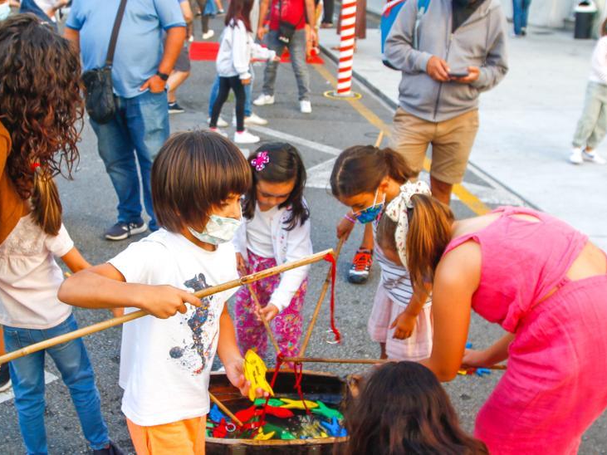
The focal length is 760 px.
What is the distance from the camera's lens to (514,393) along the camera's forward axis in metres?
2.34

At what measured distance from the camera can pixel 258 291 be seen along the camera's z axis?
11.3 ft

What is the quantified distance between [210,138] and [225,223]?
250 mm

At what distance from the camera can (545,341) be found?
225cm

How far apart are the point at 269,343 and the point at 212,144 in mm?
1808

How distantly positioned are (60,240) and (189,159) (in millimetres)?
776

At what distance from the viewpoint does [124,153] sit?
496 centimetres

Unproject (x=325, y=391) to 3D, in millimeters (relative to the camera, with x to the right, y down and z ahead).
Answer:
(91, 713, 3341)

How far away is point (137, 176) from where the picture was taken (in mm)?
5048

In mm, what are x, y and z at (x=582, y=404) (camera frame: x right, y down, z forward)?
(805, 516, 2317)

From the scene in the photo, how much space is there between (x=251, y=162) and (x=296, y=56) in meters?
6.35

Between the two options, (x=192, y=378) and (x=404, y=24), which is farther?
(x=404, y=24)

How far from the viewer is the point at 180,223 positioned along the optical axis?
2177 millimetres

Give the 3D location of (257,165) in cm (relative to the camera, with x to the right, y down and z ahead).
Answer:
(-18, -25, 305)

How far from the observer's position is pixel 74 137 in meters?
2.26

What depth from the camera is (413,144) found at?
4718 mm

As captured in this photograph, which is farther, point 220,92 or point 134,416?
point 220,92

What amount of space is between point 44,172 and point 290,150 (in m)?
1.08

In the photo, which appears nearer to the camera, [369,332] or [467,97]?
[369,332]

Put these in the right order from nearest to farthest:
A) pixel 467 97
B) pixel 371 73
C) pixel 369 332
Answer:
pixel 369 332, pixel 467 97, pixel 371 73

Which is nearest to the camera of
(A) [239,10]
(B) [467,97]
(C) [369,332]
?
(C) [369,332]

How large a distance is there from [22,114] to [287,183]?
1.26m

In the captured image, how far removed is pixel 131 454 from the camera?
305 cm
